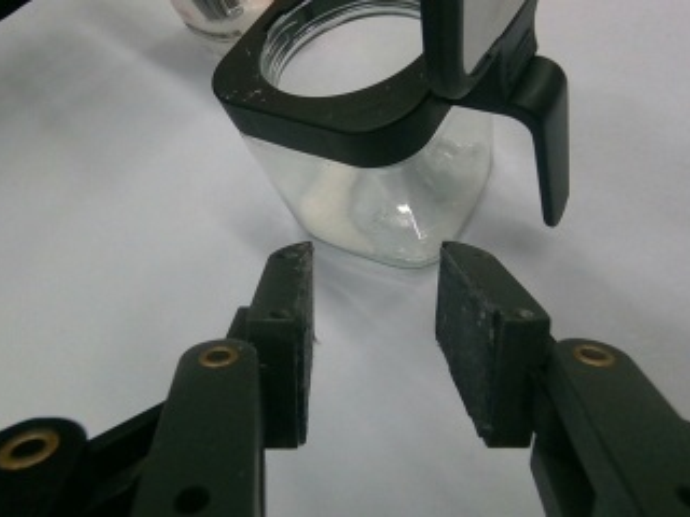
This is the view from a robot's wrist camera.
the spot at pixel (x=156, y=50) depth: 33 cm
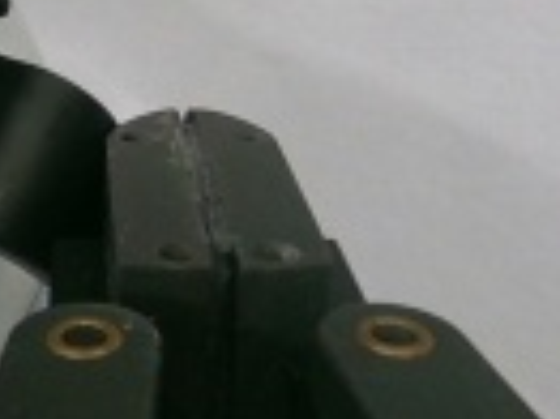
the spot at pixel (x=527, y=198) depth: 16 cm
